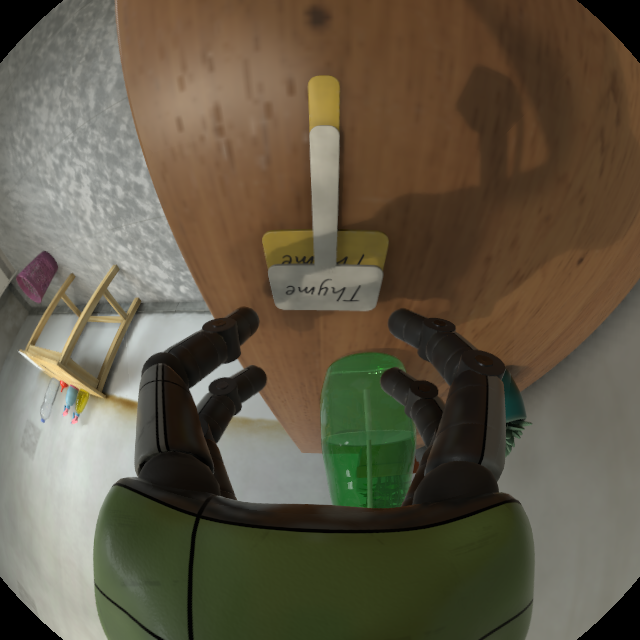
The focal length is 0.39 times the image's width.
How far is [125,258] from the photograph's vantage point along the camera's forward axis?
3.627ft

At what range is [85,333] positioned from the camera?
1279mm

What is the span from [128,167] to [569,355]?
146.1cm

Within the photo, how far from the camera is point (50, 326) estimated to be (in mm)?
1327

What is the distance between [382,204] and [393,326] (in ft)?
0.19

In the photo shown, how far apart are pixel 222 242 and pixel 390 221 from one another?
0.276ft

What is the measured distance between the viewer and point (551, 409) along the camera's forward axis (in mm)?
242

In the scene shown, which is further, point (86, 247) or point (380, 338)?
point (86, 247)

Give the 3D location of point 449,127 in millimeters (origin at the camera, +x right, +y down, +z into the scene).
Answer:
(50, -75, 66)

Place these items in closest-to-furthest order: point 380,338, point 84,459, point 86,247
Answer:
point 380,338 → point 84,459 → point 86,247

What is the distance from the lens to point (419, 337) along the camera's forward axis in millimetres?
107

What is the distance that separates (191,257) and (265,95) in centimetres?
9.4

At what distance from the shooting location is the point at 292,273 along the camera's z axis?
129 mm

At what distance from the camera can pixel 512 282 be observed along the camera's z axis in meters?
0.13

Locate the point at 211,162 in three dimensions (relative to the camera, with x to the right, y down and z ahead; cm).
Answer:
(-4.6, -6.6, 8.2)

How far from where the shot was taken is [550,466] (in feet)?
0.69

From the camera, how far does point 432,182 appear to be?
87mm

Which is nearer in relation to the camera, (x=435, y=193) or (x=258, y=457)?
(x=435, y=193)

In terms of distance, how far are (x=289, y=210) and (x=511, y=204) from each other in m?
0.11

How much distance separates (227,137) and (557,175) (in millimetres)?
155

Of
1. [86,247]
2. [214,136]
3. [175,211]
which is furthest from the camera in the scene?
[86,247]

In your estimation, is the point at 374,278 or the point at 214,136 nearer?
the point at 214,136

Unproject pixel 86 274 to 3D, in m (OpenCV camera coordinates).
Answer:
(-1.662, -0.324, 1.180)
